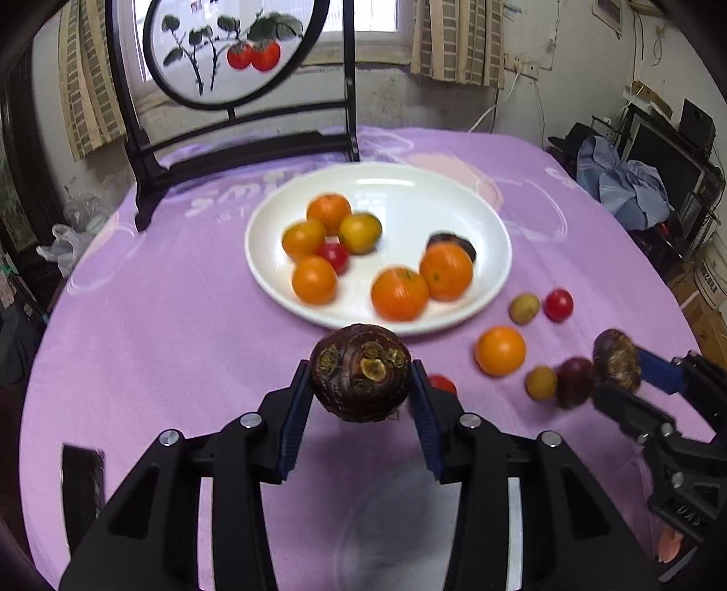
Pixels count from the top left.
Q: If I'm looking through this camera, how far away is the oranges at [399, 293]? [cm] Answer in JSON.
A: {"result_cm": 19.3}
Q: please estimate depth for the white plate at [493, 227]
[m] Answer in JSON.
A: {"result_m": 0.260}
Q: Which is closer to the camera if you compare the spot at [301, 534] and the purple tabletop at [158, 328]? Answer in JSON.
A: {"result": "spot at [301, 534]"}
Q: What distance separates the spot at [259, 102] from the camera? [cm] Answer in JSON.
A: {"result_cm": 75.9}
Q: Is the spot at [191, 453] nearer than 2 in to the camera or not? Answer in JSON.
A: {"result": false}
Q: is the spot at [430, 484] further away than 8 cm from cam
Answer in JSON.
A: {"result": true}
